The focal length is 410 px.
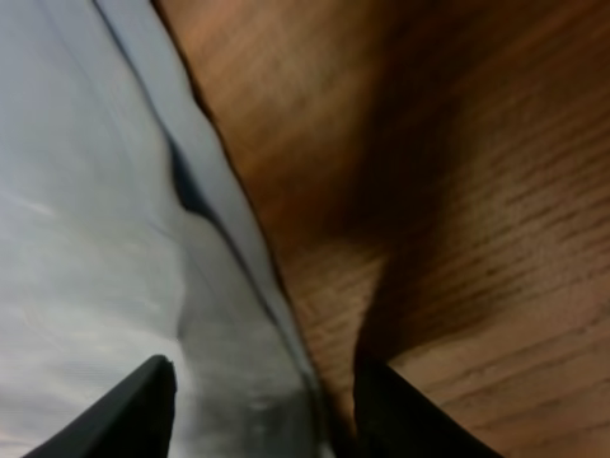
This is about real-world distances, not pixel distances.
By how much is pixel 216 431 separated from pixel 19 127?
0.098 meters

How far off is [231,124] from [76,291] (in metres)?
0.064

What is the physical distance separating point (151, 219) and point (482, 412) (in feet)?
0.295

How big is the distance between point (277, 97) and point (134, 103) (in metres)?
0.028

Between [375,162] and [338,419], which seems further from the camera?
[338,419]

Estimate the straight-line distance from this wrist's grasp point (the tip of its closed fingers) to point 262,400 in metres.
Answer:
0.021

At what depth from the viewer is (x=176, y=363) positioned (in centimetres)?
11.0

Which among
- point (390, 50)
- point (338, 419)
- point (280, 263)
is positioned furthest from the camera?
point (338, 419)

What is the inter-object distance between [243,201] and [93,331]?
2.43 inches

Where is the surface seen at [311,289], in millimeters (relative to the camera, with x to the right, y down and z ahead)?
(1, 13, 92)

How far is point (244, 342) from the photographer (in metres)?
0.102

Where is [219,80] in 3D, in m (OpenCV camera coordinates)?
(-0.016, -0.027, 0.073)

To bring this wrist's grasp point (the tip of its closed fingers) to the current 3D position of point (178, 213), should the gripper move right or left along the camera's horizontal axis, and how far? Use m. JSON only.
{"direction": "left", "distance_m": 0.017}

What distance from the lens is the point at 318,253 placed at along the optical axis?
8.7 centimetres

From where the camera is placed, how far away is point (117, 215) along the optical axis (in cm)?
8.9

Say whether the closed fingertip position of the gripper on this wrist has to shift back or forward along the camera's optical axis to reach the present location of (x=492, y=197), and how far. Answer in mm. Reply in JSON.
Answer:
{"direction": "back", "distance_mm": 17}

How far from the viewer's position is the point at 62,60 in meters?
0.074

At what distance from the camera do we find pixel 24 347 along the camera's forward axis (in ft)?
0.381

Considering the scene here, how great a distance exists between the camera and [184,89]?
0.244 feet

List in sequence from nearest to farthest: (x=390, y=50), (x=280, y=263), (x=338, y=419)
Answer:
(x=390, y=50) < (x=280, y=263) < (x=338, y=419)

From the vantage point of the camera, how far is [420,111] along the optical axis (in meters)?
0.072

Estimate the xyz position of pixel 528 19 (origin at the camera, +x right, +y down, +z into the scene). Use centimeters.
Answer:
(3.3, -3.1, 6.4)

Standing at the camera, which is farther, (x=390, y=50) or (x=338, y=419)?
(x=338, y=419)

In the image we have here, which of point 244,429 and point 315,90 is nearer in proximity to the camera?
point 315,90

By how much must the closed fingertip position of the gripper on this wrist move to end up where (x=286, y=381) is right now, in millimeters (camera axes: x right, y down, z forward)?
(5, 5, 12)

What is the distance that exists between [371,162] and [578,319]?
0.173 feet

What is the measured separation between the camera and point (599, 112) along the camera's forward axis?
0.069m
